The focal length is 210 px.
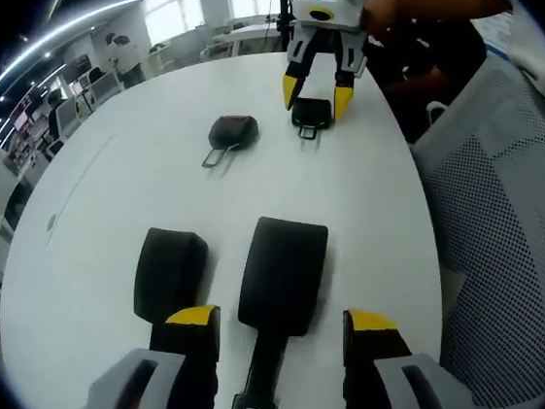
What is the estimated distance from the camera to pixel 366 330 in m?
0.076

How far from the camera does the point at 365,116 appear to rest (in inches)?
10.74

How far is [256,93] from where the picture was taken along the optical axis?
0.338 m

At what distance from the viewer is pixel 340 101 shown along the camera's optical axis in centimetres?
21.9

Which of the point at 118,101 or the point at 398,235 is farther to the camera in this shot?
the point at 118,101

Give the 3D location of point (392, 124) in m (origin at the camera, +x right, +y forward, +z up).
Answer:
(0.182, 0.259, 0.123)

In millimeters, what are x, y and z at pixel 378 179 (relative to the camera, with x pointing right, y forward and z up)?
(114, 200, 28)

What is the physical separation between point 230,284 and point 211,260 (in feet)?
0.091

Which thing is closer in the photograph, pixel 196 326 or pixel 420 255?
pixel 196 326

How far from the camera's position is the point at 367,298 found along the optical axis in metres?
0.135

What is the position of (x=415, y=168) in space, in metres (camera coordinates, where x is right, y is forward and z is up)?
(0.174, 0.205, 0.045)

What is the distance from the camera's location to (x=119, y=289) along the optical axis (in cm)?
15.4

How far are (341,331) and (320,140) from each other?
0.210 meters

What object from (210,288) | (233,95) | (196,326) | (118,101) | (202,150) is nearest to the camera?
(196,326)

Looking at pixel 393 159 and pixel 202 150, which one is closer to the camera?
pixel 393 159

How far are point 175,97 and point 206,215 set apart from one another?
0.364m

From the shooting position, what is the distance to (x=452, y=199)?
0.155m

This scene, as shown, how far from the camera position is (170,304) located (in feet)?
0.399

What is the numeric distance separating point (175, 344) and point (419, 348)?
0.170 meters

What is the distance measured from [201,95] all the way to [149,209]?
0.282m

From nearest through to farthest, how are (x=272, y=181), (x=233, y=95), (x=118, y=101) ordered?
(x=272, y=181) < (x=233, y=95) < (x=118, y=101)

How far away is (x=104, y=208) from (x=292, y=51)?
13.21 inches

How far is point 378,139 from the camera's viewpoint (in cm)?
23.8
